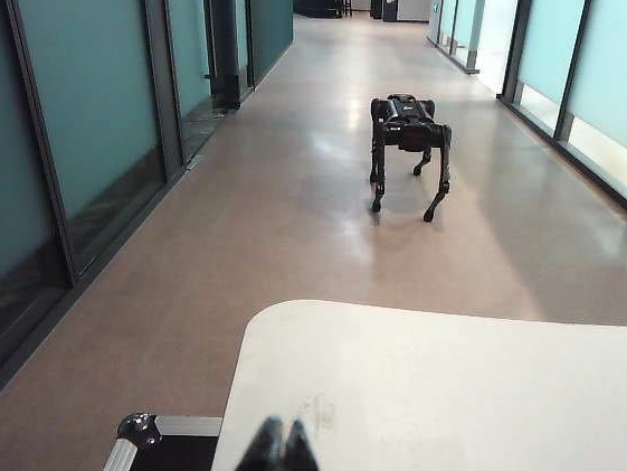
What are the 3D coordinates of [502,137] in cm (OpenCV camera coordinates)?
(140.3, -73.1, 373.0)

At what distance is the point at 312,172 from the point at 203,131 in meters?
0.936

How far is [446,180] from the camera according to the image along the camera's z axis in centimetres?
229.3

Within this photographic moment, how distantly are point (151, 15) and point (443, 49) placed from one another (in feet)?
17.916

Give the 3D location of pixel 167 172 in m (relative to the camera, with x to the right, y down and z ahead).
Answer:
(-0.759, -0.325, 2.674)

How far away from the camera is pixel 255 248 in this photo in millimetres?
2145

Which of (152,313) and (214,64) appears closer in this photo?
(152,313)

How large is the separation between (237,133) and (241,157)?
1.733 feet

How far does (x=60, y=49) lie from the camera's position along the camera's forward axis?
1.681 meters

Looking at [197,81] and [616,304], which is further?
[197,81]

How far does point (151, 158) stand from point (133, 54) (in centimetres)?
47.9

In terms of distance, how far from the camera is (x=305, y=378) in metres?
0.344

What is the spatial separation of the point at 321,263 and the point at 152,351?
2.469ft

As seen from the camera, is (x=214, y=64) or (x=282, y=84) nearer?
(x=214, y=64)

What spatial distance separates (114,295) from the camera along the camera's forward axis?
181.5cm

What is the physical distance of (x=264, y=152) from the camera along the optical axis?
10.870ft

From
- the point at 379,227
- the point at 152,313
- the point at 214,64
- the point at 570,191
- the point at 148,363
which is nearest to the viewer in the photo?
the point at 148,363

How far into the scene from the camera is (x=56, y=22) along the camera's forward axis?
1.644m

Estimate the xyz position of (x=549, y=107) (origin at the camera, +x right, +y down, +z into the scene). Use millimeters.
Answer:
(1778, -961, 3780)

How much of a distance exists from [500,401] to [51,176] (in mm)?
1595

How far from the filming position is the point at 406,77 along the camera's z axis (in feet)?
18.237

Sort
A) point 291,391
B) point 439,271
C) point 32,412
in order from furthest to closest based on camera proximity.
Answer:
point 439,271
point 32,412
point 291,391

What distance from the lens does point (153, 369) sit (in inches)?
58.29
